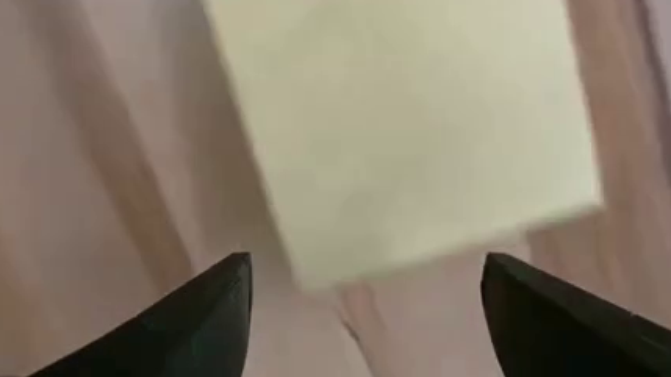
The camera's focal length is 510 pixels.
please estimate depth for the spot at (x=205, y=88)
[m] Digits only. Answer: 0.128
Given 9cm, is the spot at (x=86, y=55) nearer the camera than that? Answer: no
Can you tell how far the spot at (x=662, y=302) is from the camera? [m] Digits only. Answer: 0.150
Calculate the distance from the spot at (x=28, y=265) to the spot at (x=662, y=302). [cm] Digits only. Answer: 18.3
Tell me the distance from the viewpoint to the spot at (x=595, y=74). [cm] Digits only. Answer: 13.0
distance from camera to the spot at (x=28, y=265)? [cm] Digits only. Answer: 13.9
